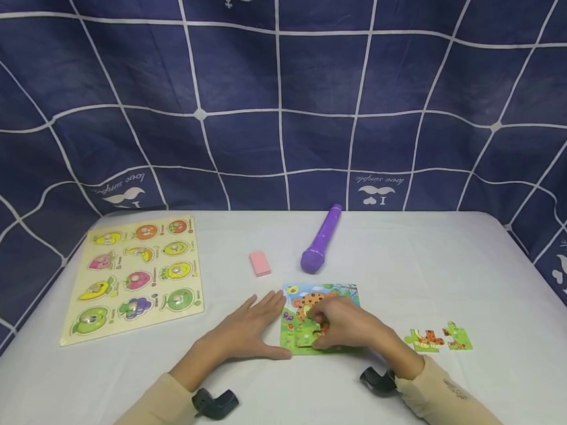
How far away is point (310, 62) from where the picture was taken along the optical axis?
52.2cm

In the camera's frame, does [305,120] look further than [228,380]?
Yes

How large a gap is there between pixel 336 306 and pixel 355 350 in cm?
11.5

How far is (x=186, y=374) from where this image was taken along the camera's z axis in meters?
0.433

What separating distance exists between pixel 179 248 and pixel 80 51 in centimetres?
42.1

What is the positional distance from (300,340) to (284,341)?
0.031 m

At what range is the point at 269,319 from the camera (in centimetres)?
52.9

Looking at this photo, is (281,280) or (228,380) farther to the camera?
(281,280)

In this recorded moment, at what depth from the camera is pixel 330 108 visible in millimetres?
585

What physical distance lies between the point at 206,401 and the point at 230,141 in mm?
495

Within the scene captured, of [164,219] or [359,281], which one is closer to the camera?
[359,281]

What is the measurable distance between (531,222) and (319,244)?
0.525 m

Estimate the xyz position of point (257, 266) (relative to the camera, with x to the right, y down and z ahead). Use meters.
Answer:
(-0.054, 0.125, 0.642)

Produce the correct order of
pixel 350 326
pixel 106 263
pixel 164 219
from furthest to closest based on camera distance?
pixel 164 219, pixel 106 263, pixel 350 326

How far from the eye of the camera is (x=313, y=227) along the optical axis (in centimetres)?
78.5

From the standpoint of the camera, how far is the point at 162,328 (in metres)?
0.547

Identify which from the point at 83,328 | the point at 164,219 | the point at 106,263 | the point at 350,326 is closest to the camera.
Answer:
the point at 350,326

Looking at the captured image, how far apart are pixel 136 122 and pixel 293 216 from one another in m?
0.423

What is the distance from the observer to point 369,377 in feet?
1.437

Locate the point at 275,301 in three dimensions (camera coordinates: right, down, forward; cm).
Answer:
(-1.4, 18.7, 57.6)

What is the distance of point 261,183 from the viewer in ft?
2.378

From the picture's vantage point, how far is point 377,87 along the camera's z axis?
21.86 inches

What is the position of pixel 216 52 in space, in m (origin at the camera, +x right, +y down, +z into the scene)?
(-0.113, -0.303, 0.535)
